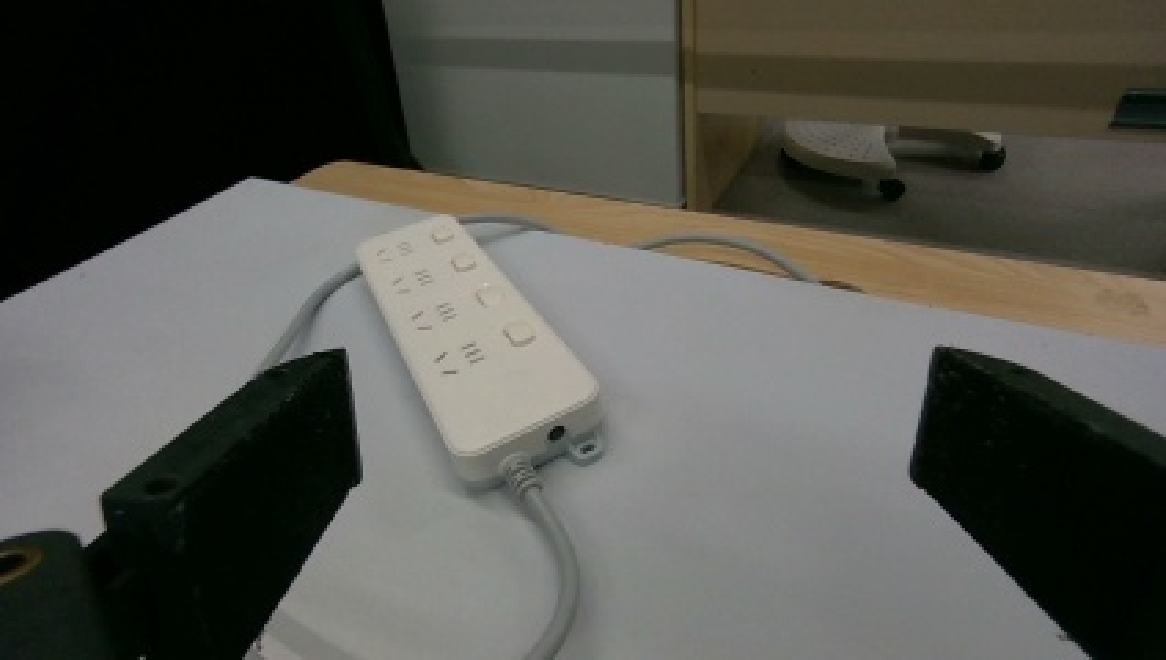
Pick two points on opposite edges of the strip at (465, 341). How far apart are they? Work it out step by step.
Physical span ≈ 6.7 cm
Edge pixels: (411, 369), (531, 308)
Apparent span = √((531 - 411)² + (369 - 308)²) = 135 px
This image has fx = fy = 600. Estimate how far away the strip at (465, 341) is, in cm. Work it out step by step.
Distance from the camera = focal length × physical span / apparent span = 600 × 6.7 / 135 = 29.8 cm
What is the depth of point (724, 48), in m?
1.310
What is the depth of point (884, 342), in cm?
30.4
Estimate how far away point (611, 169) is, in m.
1.610
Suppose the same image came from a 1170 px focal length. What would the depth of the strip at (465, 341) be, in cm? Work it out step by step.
Distance from the camera = focal length × physical span / apparent span = 1170 × 6.7 / 135 = 58.1 cm
